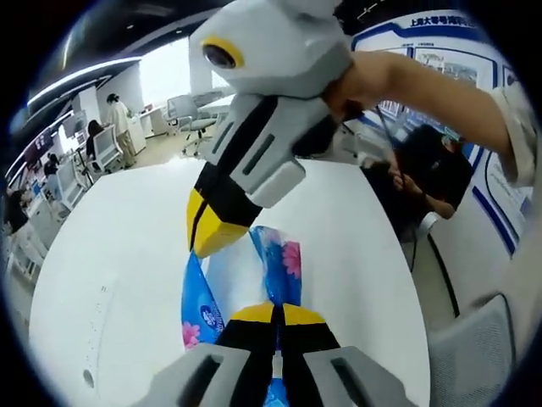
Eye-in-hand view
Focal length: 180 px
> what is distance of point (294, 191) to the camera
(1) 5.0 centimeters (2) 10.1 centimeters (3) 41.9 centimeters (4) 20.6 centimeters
3
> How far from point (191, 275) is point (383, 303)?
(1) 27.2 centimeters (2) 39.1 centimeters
1
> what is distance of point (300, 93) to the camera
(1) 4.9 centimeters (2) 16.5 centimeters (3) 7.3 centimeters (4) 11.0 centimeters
3
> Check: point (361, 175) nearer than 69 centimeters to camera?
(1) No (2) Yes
2
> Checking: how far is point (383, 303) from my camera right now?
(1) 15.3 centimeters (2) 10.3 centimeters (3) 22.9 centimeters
3
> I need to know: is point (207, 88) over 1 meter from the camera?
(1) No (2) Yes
2
